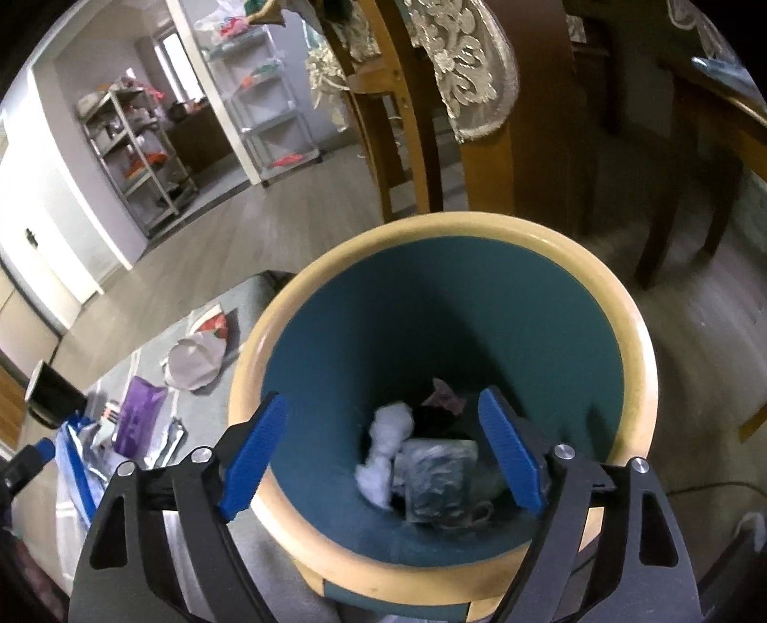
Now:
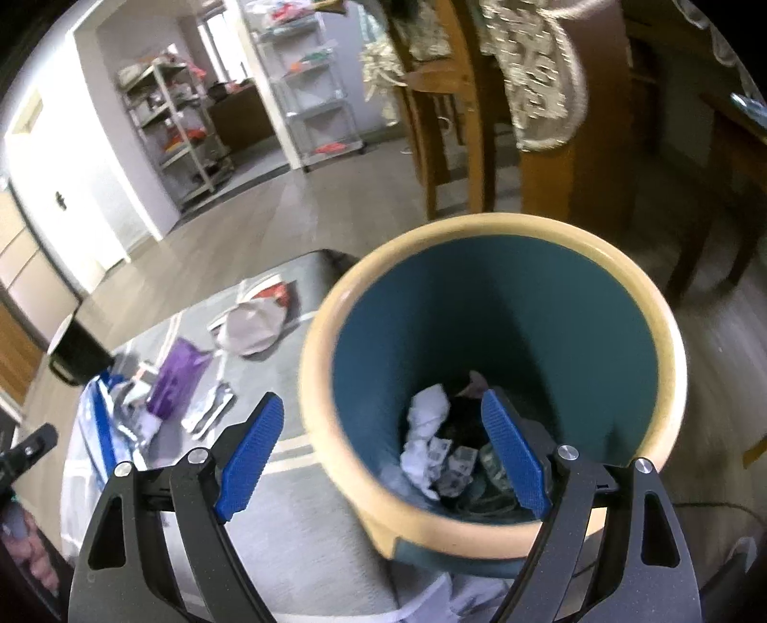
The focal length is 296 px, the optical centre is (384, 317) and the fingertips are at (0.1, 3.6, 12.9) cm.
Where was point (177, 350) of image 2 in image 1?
[135, 388]
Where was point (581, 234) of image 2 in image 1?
[526, 225]
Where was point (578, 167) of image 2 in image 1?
[517, 151]
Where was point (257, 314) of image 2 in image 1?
[197, 349]
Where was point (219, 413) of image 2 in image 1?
[174, 450]
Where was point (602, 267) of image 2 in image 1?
[551, 259]
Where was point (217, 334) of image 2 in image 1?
[164, 372]
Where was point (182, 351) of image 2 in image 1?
[140, 389]
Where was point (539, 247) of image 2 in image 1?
[481, 245]
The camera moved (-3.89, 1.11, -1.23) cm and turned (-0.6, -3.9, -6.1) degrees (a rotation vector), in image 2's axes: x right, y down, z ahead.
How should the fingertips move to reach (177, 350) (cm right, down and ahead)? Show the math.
Same point in image 1: (135, 388)
Lens distortion: too large to triangulate
Estimated depth ~ 25.1 cm
Right of the camera ~ -21.5 cm
Down from the camera ~ 3.4 cm
From the fingertips = (right, down, depth) - fingertips = (-21.5, 3.4, 25.1) - (0.1, 3.6, 12.9) = (-21.6, -0.2, 12.2) cm
Between the fingers? no
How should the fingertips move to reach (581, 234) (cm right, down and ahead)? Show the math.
Same point in image 1: (526, 225)
Lens distortion: too large to triangulate
Estimated depth ~ 19.9 cm
Right of the camera ~ 16.4 cm
Down from the camera ~ -6.9 cm
From the fingertips = (right, down, depth) - fingertips = (16.4, -6.9, 19.9) - (0.1, 3.6, 12.9) = (16.3, -10.5, 7.0) cm
Between the fingers? no
